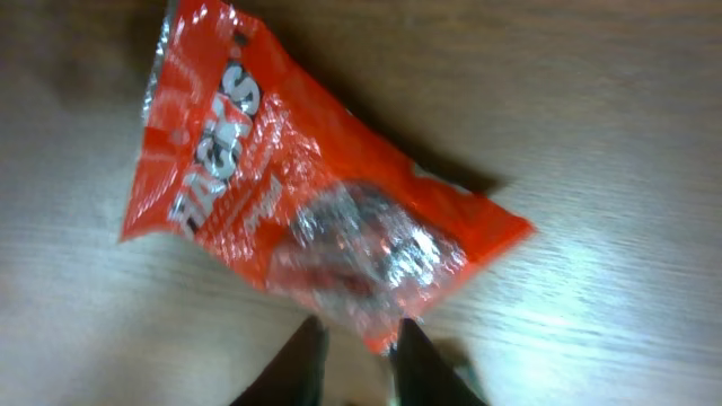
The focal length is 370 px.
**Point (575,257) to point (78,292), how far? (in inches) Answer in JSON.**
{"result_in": 12.8}

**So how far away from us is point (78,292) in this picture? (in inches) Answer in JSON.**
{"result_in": 10.3}

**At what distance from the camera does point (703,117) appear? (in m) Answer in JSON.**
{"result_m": 0.146}

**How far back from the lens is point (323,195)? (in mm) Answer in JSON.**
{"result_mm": 154}

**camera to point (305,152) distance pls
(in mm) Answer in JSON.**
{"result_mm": 148}

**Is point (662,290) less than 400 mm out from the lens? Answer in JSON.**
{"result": true}

